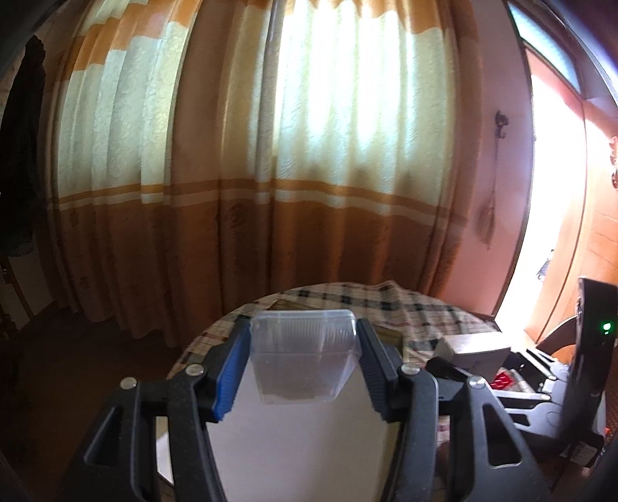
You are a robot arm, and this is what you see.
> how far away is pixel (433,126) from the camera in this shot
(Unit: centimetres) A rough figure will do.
The camera is 55 centimetres from pixel (433,126).
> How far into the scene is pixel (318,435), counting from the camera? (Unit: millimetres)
Its depth is about 192 millimetres.
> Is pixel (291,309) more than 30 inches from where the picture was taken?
no
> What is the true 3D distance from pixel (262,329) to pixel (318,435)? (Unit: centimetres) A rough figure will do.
Around 17 centimetres, point to point.
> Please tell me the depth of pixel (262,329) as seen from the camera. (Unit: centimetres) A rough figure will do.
It's roughly 11 centimetres from the lens.
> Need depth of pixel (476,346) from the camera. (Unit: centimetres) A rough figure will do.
14 centimetres.
